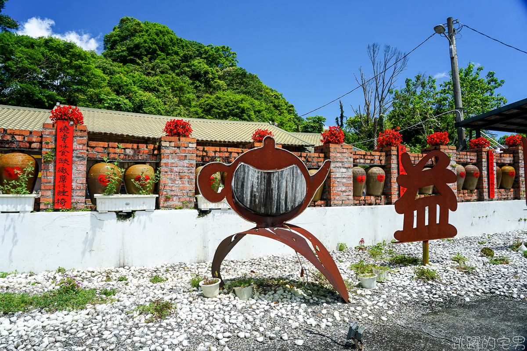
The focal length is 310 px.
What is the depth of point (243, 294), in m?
3.338
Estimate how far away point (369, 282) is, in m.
3.701
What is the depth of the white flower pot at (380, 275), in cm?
395.3
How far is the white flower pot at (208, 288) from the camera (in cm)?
333.0
